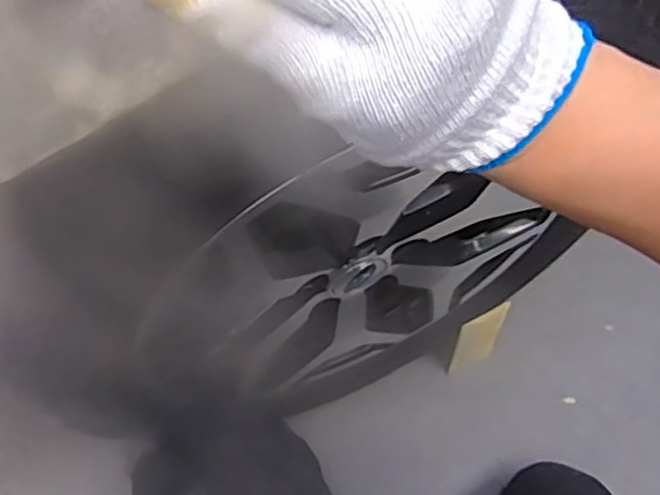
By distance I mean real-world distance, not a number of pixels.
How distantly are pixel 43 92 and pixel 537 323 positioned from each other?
86.7cm

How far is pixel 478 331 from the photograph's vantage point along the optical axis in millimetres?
966

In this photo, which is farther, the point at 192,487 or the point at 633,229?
the point at 192,487

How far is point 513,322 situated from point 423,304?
0.221 metres

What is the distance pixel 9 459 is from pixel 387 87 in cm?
84.2

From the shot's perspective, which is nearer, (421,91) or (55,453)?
(421,91)

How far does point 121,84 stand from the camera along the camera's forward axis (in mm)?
233

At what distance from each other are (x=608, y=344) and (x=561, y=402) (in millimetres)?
104

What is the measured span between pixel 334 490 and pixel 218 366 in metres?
0.433

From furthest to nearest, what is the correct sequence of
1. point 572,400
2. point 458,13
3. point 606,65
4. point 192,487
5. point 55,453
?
point 572,400, point 55,453, point 192,487, point 606,65, point 458,13

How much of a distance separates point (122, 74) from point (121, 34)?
0.49 inches

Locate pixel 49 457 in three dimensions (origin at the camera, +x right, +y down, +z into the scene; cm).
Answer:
(-37.0, 27.8, 85.5)

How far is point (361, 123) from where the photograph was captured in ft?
0.720

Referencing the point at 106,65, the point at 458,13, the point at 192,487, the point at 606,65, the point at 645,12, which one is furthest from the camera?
the point at 192,487

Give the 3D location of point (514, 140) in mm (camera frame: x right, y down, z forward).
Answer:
(68, -39, 265)

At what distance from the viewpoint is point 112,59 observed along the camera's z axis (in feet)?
0.752

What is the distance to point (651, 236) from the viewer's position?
28.8 cm

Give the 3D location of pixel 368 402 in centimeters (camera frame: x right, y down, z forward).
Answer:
(5.6, 23.1, 100.8)

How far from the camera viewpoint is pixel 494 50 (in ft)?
0.725

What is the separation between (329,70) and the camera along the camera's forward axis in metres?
0.212

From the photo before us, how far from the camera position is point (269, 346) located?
0.695m

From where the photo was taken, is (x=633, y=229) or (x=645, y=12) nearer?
(x=633, y=229)

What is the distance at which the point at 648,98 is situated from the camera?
0.267 metres
